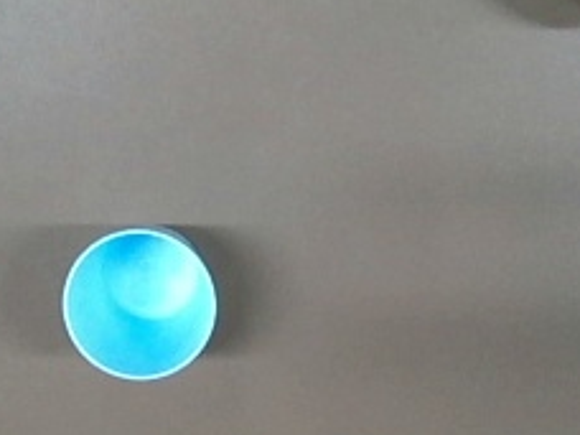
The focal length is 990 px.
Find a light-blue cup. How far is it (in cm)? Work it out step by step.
Position in the image: (141, 293)
Edge pixels: (139, 230), (139, 380)
Size in the image = 380 - 230 = 150 px
Real size ≈ 8.6 cm
Depth = focal length * real size / size in the image = 990 * 8.6 / 150 = 56.8 cm
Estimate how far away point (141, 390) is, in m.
0.588
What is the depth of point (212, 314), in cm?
52.9
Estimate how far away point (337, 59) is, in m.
0.555
